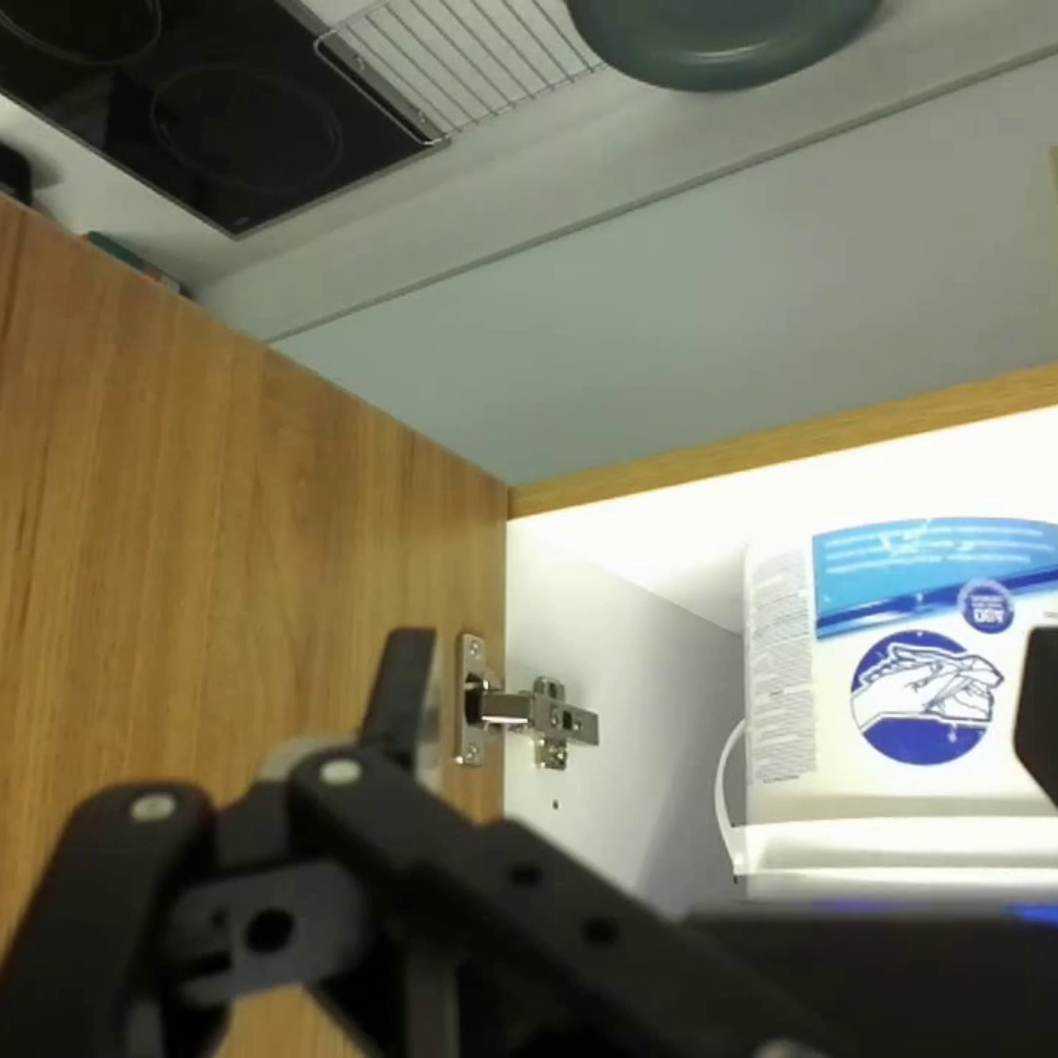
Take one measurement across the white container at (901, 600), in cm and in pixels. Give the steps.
Physical size ≈ 15.7 cm
Opposite edges: (911, 511), (916, 883)
Size in pixels = √((916 − 911)² + (883 − 511)²) = 372 px
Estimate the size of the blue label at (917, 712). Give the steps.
Physical size ≈ 5.6 cm
Opposite edges: (903, 762), (940, 635)
Size in pixels = √((940 − 903)² + (762 − 635)²) = 132 px
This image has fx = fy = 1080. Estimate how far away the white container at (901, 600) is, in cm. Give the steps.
Distance = focal length × physical size / size in pixels = 1080 × 15.7 / 372 = 45.6 cm
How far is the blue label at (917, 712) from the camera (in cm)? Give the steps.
Distance = focal length × physical size / size in pixels = 1080 × 5.6 / 132 = 45.8 cm
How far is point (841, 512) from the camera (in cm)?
50.0
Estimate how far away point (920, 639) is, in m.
0.460
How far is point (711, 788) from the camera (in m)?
0.662
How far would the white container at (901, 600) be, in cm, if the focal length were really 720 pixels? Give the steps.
Distance = focal length × physical size / size in pixels = 720 × 15.7 / 372 = 30.4 cm
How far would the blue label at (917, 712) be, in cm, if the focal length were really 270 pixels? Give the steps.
Distance = focal length × physical size / size in pixels = 270 × 5.6 / 132 = 11.5 cm
